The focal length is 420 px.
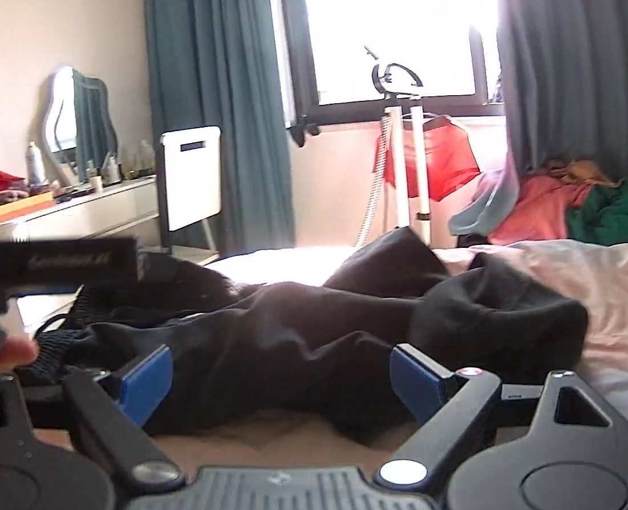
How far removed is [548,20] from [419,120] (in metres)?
0.786

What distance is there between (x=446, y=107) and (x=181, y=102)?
135.4cm

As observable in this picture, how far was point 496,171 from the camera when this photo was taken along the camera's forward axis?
1471 millimetres

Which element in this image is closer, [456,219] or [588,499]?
[588,499]

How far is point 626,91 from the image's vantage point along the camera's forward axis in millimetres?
1353

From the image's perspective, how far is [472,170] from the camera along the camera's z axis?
1.398 meters

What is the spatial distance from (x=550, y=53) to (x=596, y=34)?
29.9 centimetres

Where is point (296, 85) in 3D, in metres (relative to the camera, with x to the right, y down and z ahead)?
(-0.081, -0.868, 2.057)

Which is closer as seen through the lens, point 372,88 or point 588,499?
point 588,499

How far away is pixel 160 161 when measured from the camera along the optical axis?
4.406 ft

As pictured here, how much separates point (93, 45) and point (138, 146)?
620 millimetres

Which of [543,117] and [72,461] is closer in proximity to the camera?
[72,461]

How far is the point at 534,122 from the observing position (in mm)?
1389

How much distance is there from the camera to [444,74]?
72.44 inches

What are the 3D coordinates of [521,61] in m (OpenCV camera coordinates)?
(0.821, -0.747, 1.394)

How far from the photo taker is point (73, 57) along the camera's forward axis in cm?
161.4

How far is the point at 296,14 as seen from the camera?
195.1cm

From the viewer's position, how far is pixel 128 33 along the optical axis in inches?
77.09

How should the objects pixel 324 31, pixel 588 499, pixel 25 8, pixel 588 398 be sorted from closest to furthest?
pixel 588 499 < pixel 588 398 < pixel 25 8 < pixel 324 31

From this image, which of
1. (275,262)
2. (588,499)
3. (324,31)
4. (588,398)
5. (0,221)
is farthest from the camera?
(324,31)

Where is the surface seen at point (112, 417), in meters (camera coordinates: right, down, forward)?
(-0.037, 0.031, 0.069)

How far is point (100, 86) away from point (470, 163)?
1.720 metres

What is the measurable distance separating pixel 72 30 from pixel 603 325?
2.210m
